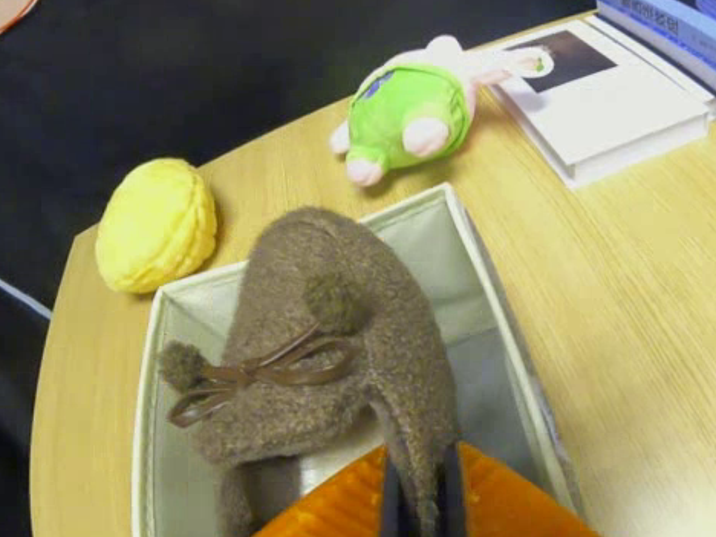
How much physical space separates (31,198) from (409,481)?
0.937 metres

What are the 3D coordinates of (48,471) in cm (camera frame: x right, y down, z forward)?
(-35.4, 26.1, 43.8)

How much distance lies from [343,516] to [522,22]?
80.0cm

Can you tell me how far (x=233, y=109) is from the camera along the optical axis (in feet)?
2.407

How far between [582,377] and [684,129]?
29.1 centimetres

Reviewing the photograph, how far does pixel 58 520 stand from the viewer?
1.273 ft

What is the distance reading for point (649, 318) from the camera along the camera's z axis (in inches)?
12.20

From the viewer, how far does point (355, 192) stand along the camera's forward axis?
20.59 inches

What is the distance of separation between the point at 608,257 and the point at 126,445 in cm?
47.6

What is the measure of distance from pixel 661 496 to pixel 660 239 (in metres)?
0.229

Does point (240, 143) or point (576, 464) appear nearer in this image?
point (576, 464)

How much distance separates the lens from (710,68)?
14.07 inches

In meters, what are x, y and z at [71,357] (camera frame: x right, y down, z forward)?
(-0.359, 0.128, 0.544)

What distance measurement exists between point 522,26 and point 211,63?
48.4 centimetres

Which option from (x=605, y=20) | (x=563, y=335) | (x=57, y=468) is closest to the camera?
(x=563, y=335)

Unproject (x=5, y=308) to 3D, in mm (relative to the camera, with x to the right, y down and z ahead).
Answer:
(-721, 101, 833)

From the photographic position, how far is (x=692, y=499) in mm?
219

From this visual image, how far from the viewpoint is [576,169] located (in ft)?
1.316

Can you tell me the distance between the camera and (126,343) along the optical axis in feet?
1.695

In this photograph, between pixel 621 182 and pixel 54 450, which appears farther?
pixel 54 450

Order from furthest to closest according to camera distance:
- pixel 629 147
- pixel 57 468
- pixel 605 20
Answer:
pixel 605 20 → pixel 57 468 → pixel 629 147

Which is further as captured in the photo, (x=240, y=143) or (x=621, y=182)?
(x=240, y=143)

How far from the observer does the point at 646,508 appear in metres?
0.229
